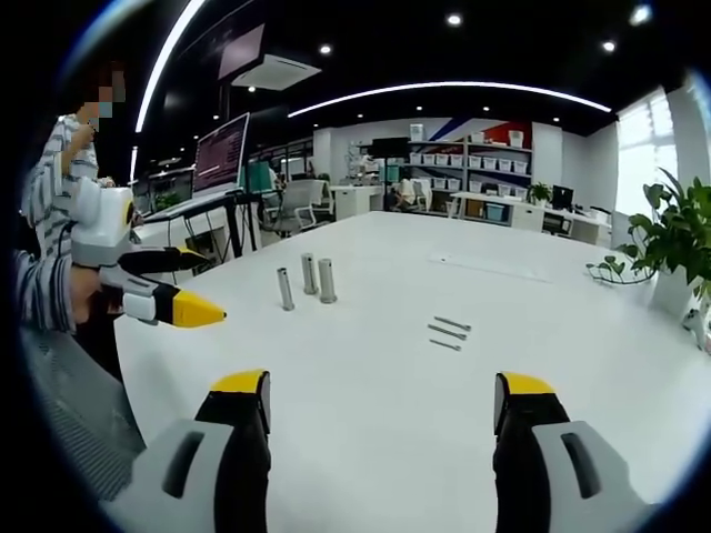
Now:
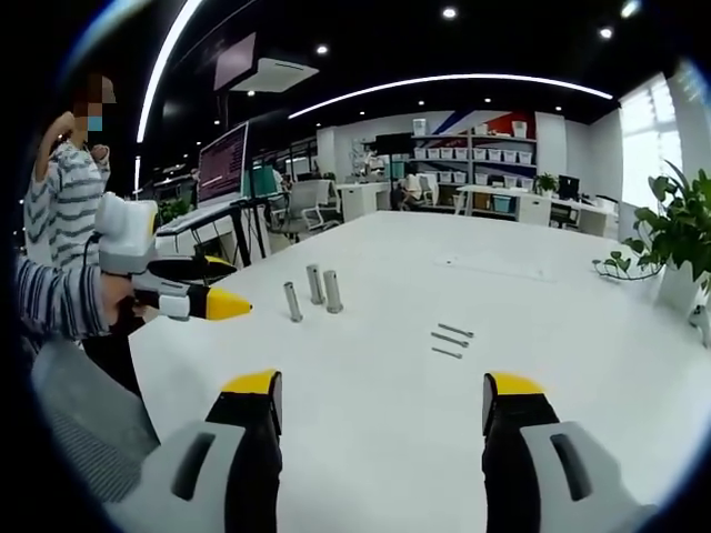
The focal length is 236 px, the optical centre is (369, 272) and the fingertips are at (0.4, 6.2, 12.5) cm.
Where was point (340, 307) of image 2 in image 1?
[334, 298]
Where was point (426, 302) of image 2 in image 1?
[421, 297]
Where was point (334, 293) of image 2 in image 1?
[329, 283]
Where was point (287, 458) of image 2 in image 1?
[274, 457]
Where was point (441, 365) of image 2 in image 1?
[438, 358]
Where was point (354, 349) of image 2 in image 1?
[349, 339]
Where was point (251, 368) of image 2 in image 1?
[240, 364]
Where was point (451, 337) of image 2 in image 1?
[448, 329]
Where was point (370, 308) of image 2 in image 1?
[365, 299]
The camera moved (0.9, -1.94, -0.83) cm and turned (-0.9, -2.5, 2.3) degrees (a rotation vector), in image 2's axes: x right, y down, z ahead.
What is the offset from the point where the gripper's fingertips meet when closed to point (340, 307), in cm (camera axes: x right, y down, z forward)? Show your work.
In image 1: (334, 298)
Lens distortion: small
Without the rotation = (334, 298) rotated by (0.9, 2.5, -2.3) degrees = (345, 295)
Disparity in y = 295 - 307 = -12 px
Pixels from centre = 295 - 272 = 23 px
Depth = (focal length · move down - pixels from centre · move ahead) / disparity = (236 · (-1.94) - 23 · (-0.83)) / (-12) = (-457.84 - (-19.09)) / (-12) = -438.75 / (-12) = 36.6 cm
Right of the camera = (x - centre x) · depth / focal length = (340 - 369) · 36.6 / 236 = -4.5 cm
Down from the camera = (y - centre y) · depth / focal length = (307 - 272) · 36.6 / 236 = 5.4 cm
Offset = (right, down, depth) - fingertips = (-4.5, 5.4, 36.6) - (0.4, 6.2, 12.5) = (-4.9, -0.8, 24.1) cm
If I closed now, would that point be between the fingertips? no
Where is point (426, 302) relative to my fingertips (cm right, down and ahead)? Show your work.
In image 1: (421, 297)
Lens distortion: too large to triangulate
Depth ≈ 37.1 cm
Right of the camera ≈ 9.1 cm
Down from the camera ≈ 4.9 cm
Offset = (right, down, depth) - fingertips = (9.1, 4.9, 37.1) - (0.4, 6.2, 12.5) = (8.7, -1.3, 24.6) cm
If I closed now, would that point be between the fingertips? no
